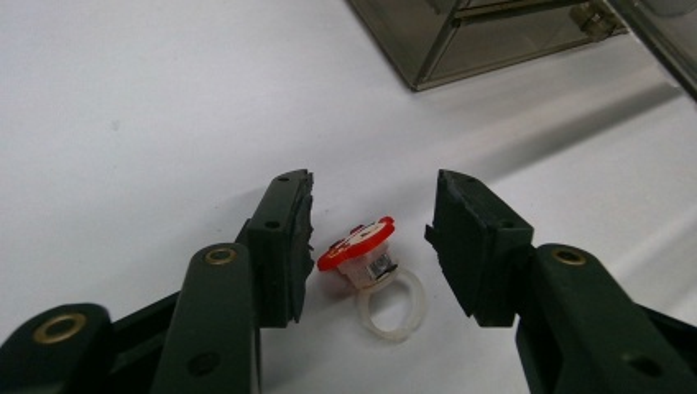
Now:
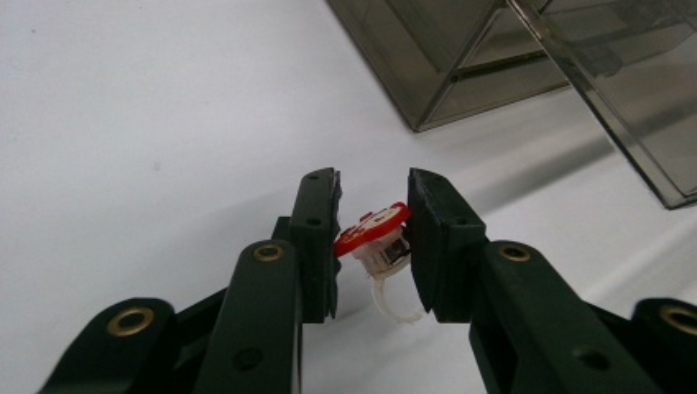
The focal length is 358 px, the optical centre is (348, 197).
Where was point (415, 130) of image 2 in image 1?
[413, 89]
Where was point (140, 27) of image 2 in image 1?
out of view
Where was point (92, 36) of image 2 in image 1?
out of view
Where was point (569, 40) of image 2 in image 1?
out of view
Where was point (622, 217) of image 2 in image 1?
[648, 185]
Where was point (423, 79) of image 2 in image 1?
[420, 27]
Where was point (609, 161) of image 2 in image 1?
[631, 125]
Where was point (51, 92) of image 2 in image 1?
out of view
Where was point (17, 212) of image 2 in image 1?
out of view
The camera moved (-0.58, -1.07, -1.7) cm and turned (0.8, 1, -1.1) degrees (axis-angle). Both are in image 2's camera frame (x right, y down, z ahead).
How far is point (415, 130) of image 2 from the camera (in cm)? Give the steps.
In image 1: (413, 89)
Lens distortion: small
With the camera's turn undone = (413, 89) rotated by (-0.8, -1, 1.1) degrees = (408, 96)
Shift in y = 96 - 130 = -34 px
Pixels from centre = 96 - 197 = -101 px
Depth = (focal length · move down - pixels from centre · move ahead) / shift = (358 · (-1.07) - (-101) · (-1.7)) / (-34) = (-383.06 - 171.7) / (-34) = -554.76 / (-34) = 16.3 cm
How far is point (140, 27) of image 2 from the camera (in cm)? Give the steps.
In image 1: out of view, so can't triangulate
Depth by eye ≈ 16.0 cm
